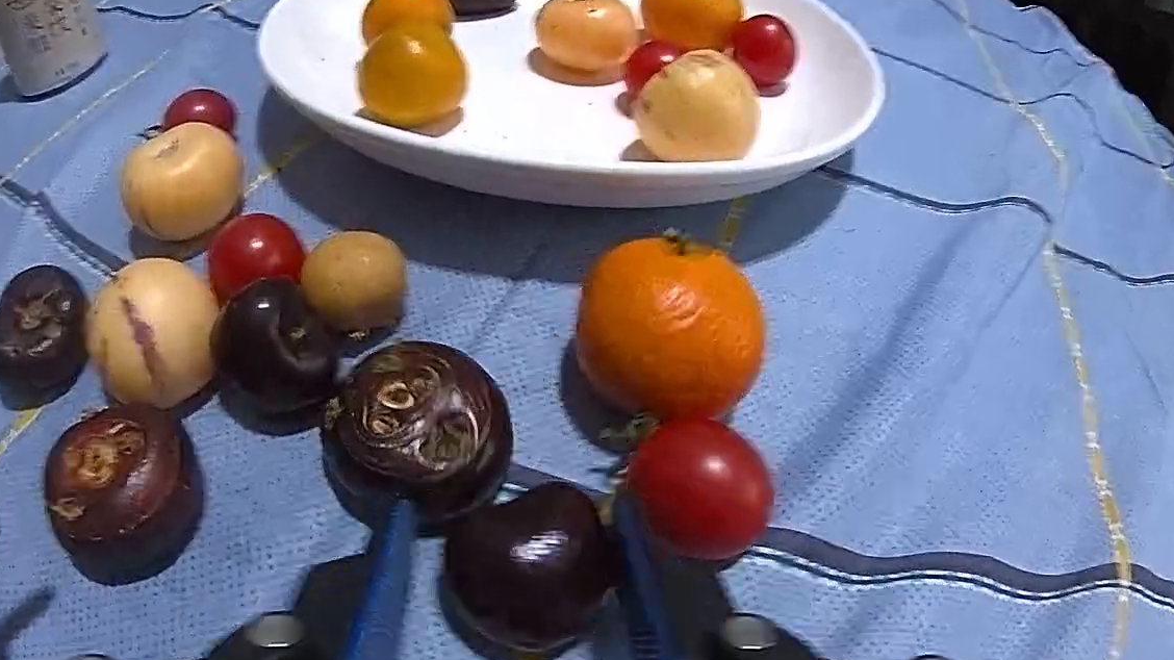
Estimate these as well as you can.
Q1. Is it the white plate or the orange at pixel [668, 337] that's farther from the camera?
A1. the white plate

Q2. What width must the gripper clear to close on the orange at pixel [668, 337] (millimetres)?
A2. 42 mm

